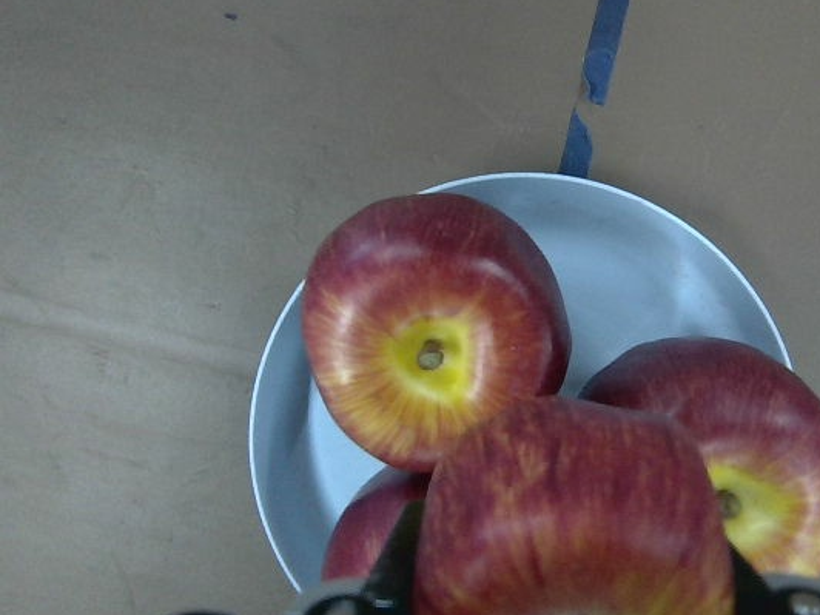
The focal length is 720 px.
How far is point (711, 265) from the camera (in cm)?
23.3
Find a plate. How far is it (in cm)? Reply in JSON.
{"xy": [641, 278], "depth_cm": 24.5}
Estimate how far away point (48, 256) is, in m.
0.257
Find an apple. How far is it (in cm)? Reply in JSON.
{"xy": [436, 322], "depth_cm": 18.4}
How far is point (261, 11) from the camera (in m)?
0.245
